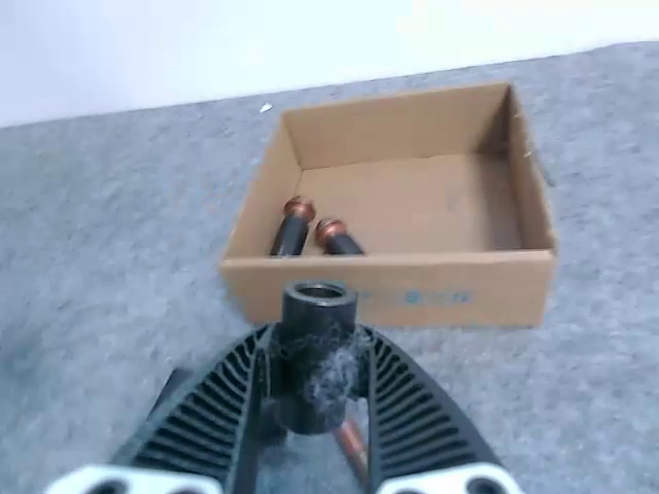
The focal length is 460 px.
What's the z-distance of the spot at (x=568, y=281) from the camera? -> Roughly 24.0 cm from the viewpoint.
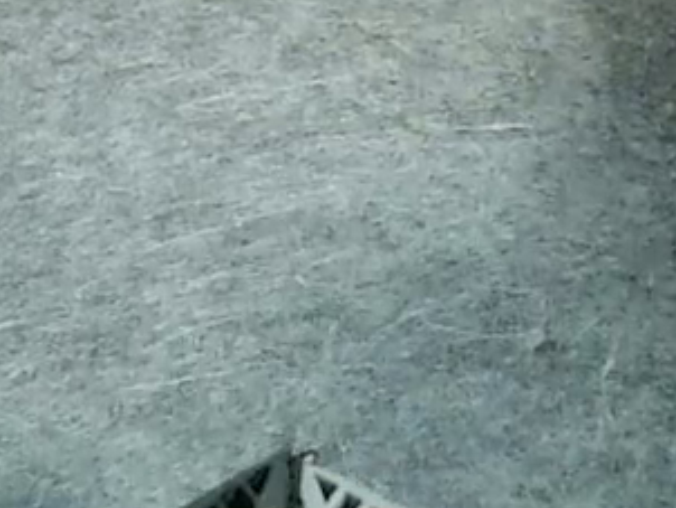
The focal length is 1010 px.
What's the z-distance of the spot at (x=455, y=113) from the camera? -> Roughly 25.5 cm from the viewpoint.
